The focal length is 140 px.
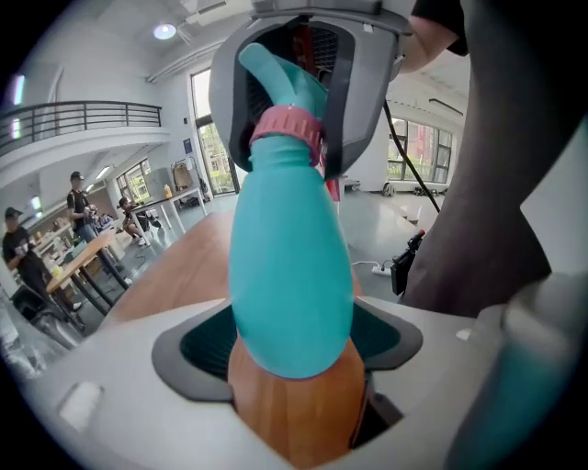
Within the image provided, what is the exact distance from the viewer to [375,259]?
1398mm

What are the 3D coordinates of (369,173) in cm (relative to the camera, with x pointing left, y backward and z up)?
(-221.6, -357.7, 167.7)

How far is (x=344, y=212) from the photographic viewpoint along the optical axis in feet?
8.205

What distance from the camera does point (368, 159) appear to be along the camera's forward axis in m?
3.405

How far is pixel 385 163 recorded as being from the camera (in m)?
3.425

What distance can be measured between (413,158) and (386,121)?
1551 mm

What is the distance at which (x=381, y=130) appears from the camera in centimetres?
299.0

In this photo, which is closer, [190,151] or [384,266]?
[384,266]

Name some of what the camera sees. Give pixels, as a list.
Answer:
- railed balcony [83, 116]
- pink collar [289, 128]

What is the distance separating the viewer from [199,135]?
3.455 m

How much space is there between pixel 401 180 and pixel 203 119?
665.5 cm

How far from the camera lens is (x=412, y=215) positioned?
2364 millimetres

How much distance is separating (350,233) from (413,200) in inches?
114.63

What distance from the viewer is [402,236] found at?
1.682m

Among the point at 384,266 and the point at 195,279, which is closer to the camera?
the point at 195,279

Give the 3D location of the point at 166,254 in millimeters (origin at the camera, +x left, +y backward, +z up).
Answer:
(446, -385, -86)

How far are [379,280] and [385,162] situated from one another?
3.848m

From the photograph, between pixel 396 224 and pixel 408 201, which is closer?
pixel 396 224
